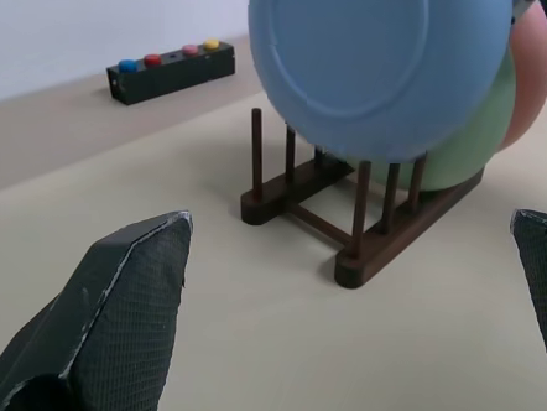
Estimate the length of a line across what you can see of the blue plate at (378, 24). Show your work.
Physical size ≈ 15.7 cm
Endpoints: (249, 24), (509, 24)
Size in pixels = 509 - 249 = 260 px
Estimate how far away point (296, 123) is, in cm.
32.7
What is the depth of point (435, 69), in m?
0.261
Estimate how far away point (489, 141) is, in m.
0.363
